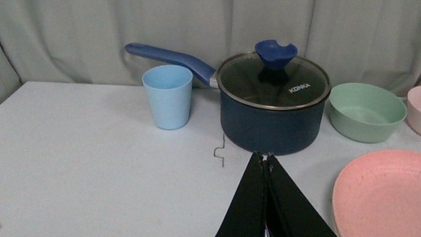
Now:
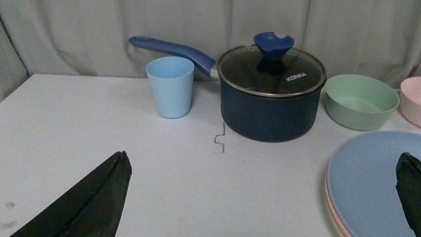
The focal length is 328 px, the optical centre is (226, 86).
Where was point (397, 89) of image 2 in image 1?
[404, 98]
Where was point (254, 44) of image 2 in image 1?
[255, 52]
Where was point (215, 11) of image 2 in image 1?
[214, 17]
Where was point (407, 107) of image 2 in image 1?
[414, 118]
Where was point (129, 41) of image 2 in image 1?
[125, 48]
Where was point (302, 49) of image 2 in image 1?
[305, 57]
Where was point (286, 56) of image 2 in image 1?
[288, 66]
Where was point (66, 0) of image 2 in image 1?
[59, 5]
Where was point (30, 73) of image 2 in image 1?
[23, 80]
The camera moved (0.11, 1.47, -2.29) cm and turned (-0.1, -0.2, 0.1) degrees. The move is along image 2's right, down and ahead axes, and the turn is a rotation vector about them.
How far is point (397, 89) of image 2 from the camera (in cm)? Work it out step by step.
Same point in image 1: (404, 98)
Lens distortion: small
With the camera's turn undone = (404, 98) rotated by (0.1, 0.2, -0.1) degrees = (405, 97)
Parallax in x = 405 - 397 = 8 px, too small to triangulate
Depth ≈ 63.4 cm
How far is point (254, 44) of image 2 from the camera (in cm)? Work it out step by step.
Same point in image 1: (255, 52)
Lens distortion: small
With the camera's turn undone = (255, 52) rotated by (0.1, 0.2, -0.1) degrees = (256, 51)
Parallax in y = 51 - 44 = 7 px, too small to triangulate
Depth ≈ 57.9 cm
